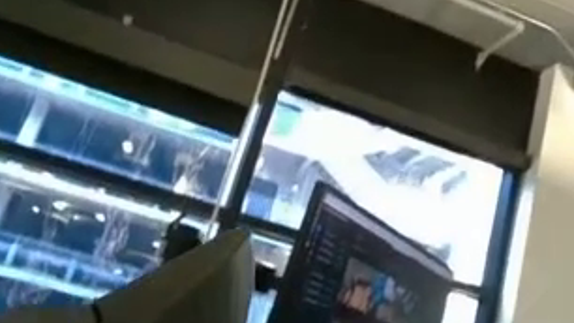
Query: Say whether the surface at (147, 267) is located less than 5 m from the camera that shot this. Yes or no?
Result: yes
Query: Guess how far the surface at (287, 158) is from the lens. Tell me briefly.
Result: Roughly 3.38 m.
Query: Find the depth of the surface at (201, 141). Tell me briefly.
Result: It's 3.36 m away.
